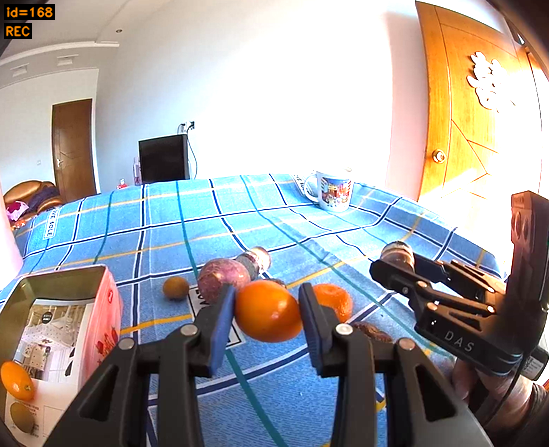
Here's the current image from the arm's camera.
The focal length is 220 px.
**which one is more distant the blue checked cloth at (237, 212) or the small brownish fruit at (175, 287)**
blue checked cloth

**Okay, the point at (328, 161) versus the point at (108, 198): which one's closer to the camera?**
point at (108, 198)

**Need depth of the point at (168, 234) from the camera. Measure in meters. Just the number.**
0.331

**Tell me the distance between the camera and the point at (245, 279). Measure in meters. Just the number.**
0.189

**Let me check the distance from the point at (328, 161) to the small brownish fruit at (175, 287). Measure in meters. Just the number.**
1.153

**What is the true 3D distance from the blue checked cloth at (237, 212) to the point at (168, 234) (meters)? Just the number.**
0.151

